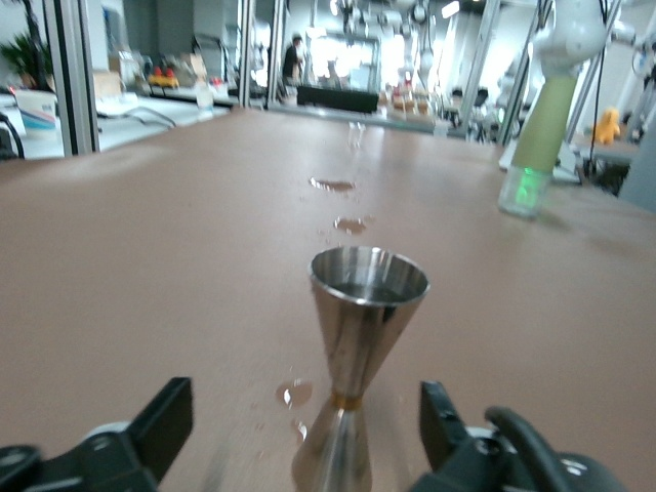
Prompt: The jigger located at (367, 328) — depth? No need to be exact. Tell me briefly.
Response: It's about 15 cm away.

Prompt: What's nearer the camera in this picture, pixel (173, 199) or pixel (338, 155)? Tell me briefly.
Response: Pixel (173, 199) is in front.

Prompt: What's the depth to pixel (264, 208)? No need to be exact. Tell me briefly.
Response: Estimated at 57 cm.

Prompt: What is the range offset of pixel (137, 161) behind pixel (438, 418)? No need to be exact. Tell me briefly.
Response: 59 cm more distance.

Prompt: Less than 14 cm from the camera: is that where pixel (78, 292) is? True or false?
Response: false

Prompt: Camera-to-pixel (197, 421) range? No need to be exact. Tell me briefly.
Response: Estimated at 22 cm.

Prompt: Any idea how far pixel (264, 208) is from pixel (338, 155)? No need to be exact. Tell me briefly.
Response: Just about 50 cm.

